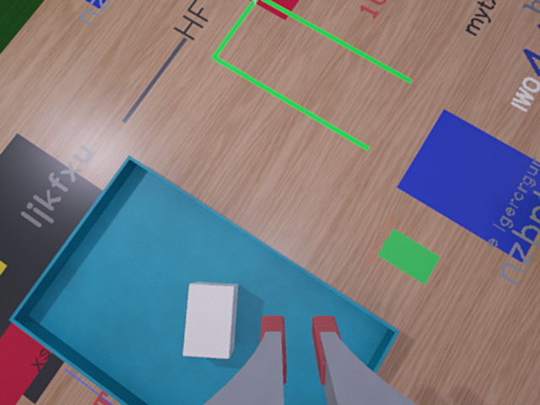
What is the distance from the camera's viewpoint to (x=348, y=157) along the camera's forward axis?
0.884 feet

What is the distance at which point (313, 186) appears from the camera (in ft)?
0.873

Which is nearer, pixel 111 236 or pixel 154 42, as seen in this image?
pixel 111 236

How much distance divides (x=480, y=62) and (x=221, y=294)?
0.268 meters

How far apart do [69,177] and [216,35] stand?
164 millimetres

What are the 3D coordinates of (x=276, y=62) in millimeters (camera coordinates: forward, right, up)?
(284, 5, 114)

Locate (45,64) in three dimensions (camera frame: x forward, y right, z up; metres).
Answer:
(0.289, -0.185, 0.114)

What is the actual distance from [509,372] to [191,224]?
0.246 meters

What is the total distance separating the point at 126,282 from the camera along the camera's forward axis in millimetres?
255

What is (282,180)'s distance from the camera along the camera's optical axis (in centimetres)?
26.8

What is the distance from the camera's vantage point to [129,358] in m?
0.246

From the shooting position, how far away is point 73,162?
27.4 cm

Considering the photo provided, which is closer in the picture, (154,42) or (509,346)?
(509,346)

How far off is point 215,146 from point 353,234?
0.409 ft

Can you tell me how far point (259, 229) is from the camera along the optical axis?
26.2 centimetres

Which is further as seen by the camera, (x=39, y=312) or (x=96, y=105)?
(x=96, y=105)

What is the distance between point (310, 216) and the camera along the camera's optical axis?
26.3 cm
